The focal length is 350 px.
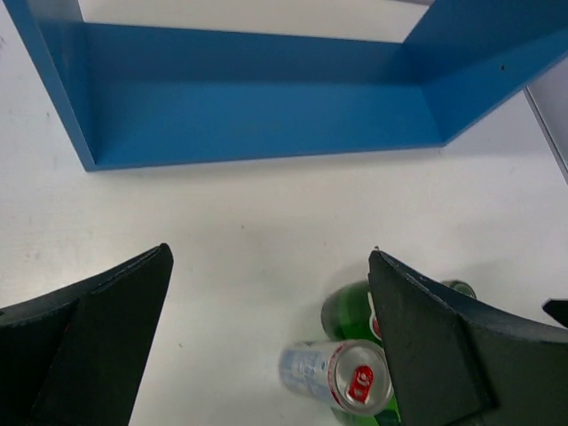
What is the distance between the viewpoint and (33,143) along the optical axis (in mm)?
369

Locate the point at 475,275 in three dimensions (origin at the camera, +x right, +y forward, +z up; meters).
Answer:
(0.273, 0.489, -0.085)

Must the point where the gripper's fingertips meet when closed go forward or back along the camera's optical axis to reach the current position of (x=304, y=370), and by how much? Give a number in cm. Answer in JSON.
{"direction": "forward", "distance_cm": 14.9}

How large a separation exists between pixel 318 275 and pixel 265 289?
0.068m

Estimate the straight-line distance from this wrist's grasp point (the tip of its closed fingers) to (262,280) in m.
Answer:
0.252

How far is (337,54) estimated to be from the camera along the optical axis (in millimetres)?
538

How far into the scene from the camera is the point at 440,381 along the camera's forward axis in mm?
82

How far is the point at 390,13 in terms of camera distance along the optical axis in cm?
63.1

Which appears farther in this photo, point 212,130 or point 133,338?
point 212,130

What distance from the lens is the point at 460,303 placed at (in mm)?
89

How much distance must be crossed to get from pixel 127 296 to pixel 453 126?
535 millimetres

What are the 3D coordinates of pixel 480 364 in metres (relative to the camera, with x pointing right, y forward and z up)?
(0.038, 0.065, -0.028)

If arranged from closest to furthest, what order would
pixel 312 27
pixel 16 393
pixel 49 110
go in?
pixel 16 393 < pixel 49 110 < pixel 312 27

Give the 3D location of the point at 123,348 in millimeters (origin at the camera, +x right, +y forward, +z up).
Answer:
(-49, 107, -41)

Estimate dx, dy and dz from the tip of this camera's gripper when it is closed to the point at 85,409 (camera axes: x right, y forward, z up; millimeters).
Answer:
(-44, -62, -32)

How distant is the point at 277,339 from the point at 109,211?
0.227m

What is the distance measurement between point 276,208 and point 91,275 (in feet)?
0.699

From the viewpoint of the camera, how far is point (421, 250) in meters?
0.476

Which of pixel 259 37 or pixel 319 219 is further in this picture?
pixel 259 37

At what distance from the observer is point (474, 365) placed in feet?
0.221

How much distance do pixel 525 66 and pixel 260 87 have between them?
0.326m

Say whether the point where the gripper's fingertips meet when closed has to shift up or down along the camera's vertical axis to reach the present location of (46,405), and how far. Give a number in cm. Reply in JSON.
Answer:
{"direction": "down", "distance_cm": 2.3}

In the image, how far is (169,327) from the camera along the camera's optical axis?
34.9cm

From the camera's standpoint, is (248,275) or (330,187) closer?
(248,275)

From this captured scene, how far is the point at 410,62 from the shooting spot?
1.900ft

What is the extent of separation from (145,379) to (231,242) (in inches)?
6.30

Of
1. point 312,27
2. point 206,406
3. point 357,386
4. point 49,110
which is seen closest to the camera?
point 357,386
